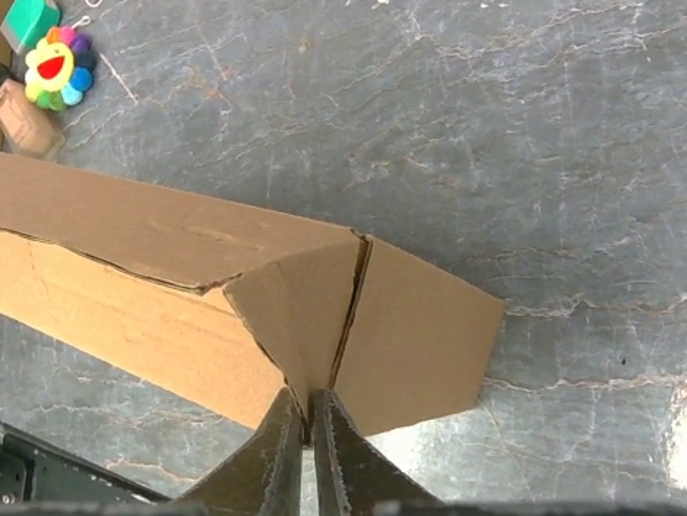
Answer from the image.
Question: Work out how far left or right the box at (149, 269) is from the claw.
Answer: Estimate: 3.8 centimeters to the left.

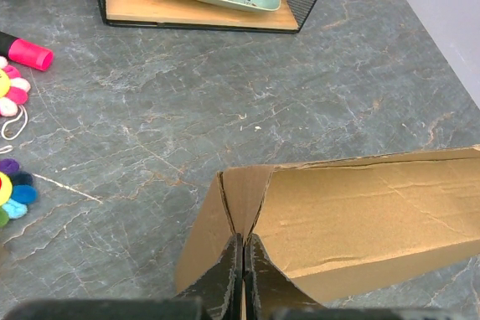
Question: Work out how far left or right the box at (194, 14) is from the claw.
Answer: Estimate: 7.1 centimeters to the left.

